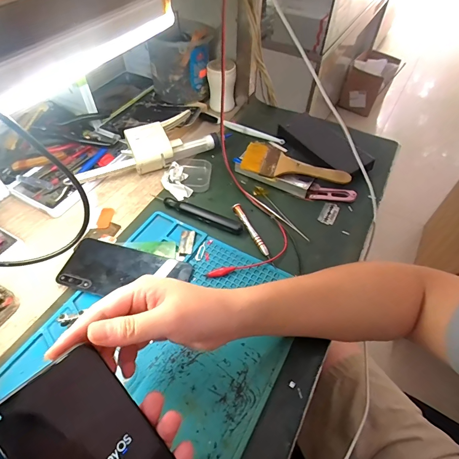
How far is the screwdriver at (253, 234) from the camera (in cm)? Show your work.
Edges: (234, 204), (268, 258)
Physical size parallel to the image plane ~ 8.9 cm
Apparent size = sqrt((268 - 234)**2 + (258 - 204)**2) = 64 px
Focal length ~ 320 px
Distance = focal length * physical size / apparent size = 320 * 8.9 / 64 = 44.5 cm
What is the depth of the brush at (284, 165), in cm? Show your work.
Edges: (246, 148), (347, 183)
Physical size parallel to the image plane ~ 16.6 cm
Apparent size = sqrt((347 - 246)**2 + (183 - 148)**2) = 107 px
Distance = focal length * physical size / apparent size = 320 * 16.6 / 107 = 49.6 cm
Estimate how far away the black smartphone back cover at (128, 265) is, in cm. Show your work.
Edges: (73, 250), (189, 280)
Physical size parallel to the image plane ~ 14.8 cm
Apparent size = sqrt((189 - 73)**2 + (280 - 250)**2) = 120 px
Distance = focal length * physical size / apparent size = 320 * 14.8 / 120 = 39.5 cm
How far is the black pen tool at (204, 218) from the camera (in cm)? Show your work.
Edges: (155, 197), (243, 230)
Physical size parallel to the image plane ~ 13.5 cm
Apparent size = sqrt((243 - 155)**2 + (230 - 197)**2) = 94 px
Distance = focal length * physical size / apparent size = 320 * 13.5 / 94 = 46.0 cm
